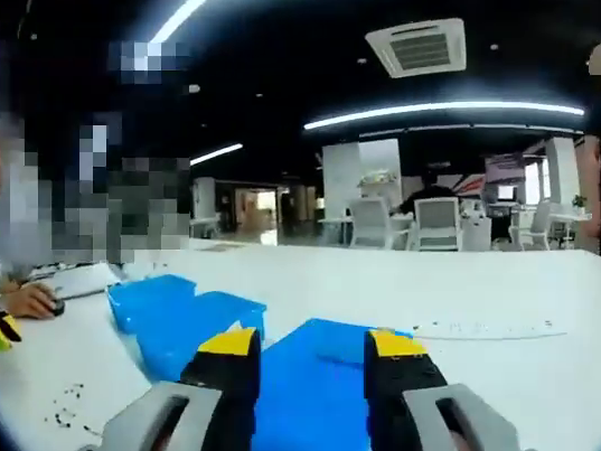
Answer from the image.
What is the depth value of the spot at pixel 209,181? 457 cm.
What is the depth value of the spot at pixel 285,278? 62 cm.
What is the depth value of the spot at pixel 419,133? 436 cm.
